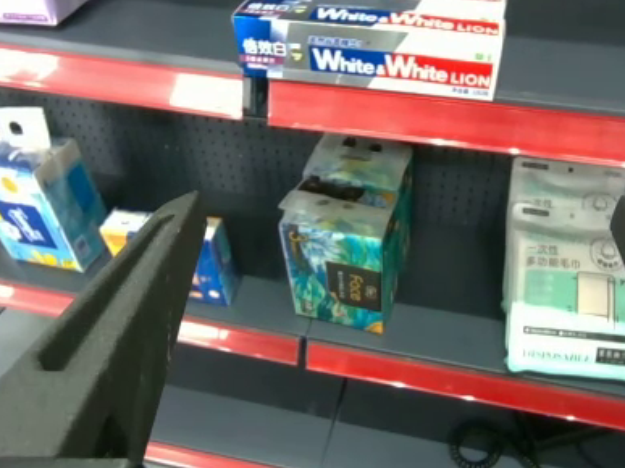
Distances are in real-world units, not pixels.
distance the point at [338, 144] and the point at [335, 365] Roughly 12.1in.
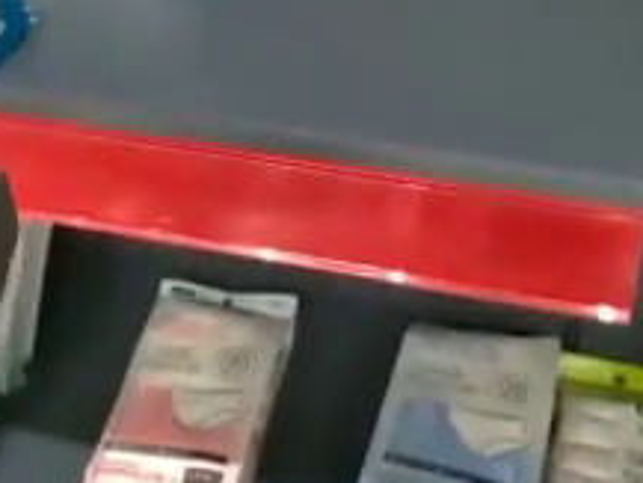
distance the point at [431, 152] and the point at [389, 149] Roughly 0.5in.
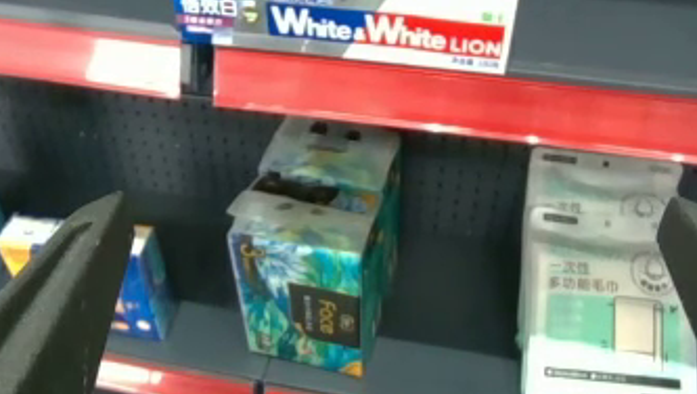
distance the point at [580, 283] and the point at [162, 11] Roughly 19.1in.
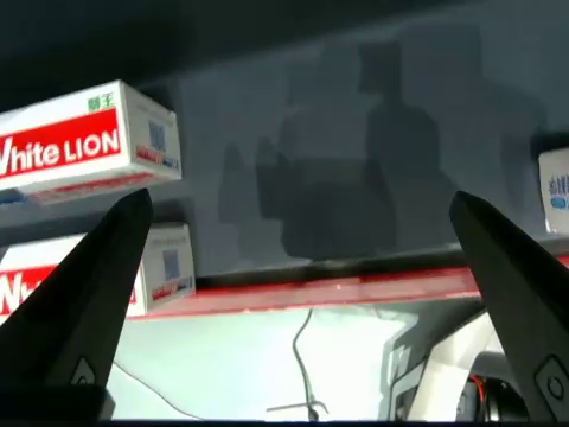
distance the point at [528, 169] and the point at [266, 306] Roughly 6.2in.
